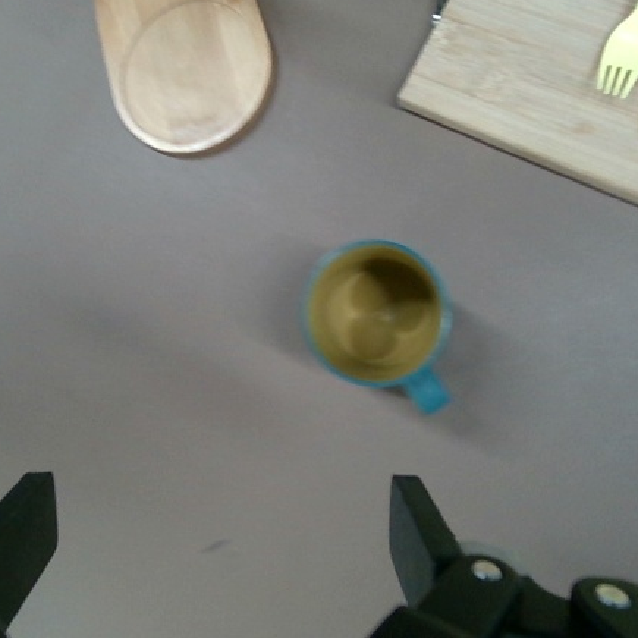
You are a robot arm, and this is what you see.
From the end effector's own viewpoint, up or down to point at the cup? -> up
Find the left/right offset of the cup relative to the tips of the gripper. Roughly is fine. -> right: 95 mm
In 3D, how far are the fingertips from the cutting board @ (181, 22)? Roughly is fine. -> around 417 mm
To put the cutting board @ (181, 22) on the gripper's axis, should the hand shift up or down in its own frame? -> up
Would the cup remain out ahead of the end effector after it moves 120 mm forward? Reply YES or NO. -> YES
